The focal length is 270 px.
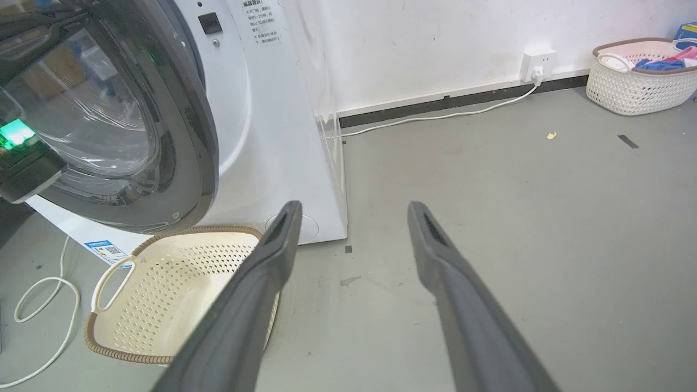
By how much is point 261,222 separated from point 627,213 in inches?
31.38

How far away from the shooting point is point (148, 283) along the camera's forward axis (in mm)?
545

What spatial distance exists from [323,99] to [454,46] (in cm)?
55.6

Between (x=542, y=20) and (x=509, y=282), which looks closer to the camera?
(x=509, y=282)

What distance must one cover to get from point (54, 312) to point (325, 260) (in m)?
0.724

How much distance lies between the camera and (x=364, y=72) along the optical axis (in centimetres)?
88.0

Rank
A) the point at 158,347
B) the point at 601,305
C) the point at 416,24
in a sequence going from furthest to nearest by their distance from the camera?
the point at 416,24 → the point at 158,347 → the point at 601,305

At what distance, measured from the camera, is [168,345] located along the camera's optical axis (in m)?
0.523

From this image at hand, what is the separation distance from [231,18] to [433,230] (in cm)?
35.7

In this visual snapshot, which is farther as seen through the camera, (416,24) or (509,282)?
(416,24)

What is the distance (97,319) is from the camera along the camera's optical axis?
0.435 m

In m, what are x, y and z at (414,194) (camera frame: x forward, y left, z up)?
(0.713, -0.181, -0.001)

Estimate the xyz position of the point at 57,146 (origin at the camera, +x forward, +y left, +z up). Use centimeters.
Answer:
(40.8, 46.5, 7.7)

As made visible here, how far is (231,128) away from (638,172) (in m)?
0.934

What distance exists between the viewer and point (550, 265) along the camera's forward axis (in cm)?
51.3

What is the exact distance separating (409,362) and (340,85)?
2.675 ft

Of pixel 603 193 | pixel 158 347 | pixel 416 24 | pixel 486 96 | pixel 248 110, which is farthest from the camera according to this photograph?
pixel 486 96

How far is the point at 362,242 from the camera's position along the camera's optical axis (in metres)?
0.635

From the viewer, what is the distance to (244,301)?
0.068 meters

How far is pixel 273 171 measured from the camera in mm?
466

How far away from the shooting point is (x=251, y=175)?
469mm

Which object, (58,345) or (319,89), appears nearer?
(319,89)

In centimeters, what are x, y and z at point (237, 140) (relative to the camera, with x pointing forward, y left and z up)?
(43.4, 17.7, 8.7)
